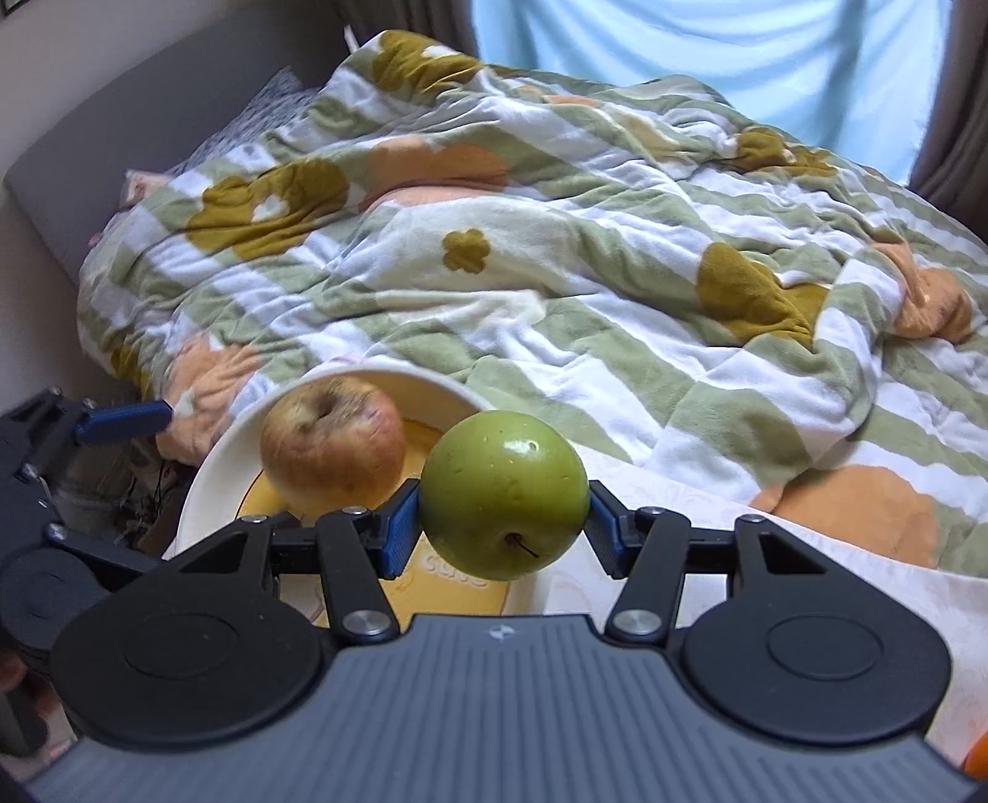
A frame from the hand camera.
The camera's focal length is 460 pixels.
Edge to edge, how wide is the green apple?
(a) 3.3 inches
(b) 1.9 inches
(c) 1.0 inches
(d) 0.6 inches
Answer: (b)
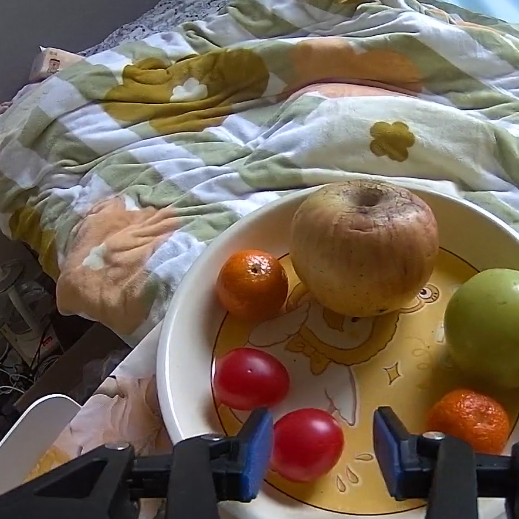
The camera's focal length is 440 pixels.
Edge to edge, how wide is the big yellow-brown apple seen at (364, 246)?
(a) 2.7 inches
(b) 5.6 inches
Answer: (a)
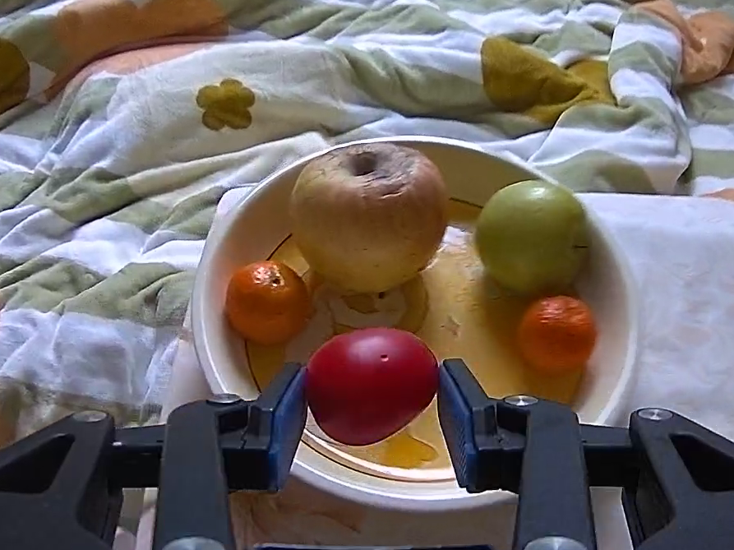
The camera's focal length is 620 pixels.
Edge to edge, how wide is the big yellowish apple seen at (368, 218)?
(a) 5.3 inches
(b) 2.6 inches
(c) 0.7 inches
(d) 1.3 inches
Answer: (b)
